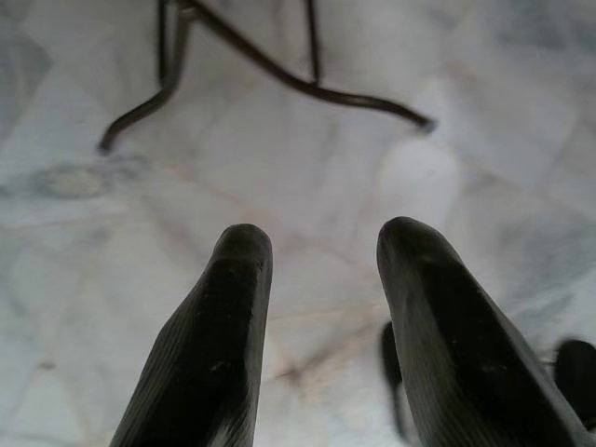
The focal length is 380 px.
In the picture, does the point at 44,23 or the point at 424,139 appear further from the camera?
the point at 44,23

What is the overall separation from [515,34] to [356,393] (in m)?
0.79

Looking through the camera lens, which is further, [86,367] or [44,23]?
[44,23]

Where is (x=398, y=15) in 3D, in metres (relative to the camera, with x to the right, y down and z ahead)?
(0.202, -0.438, 0.813)

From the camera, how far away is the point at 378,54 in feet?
2.60

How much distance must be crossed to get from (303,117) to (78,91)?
482 millimetres

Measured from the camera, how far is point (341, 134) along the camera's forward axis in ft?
2.43

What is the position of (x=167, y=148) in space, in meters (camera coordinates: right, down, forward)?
(-0.268, -0.152, 0.776)

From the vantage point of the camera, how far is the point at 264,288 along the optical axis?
7.9cm

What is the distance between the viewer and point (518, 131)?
0.78 meters

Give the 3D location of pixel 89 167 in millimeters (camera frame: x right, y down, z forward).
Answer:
(-428, -116, 786)

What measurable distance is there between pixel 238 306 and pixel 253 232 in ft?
0.09

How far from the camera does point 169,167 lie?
2.520 ft

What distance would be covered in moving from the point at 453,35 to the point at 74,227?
866 mm

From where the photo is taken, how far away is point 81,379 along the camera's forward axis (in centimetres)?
70.8

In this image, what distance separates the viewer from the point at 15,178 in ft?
2.62

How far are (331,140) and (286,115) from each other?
0.11m

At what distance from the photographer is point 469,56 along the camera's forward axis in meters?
0.81

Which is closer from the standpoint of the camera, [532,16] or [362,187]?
[362,187]

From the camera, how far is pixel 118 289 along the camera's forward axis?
2.413 ft

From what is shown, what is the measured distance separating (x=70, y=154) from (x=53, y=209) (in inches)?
4.67
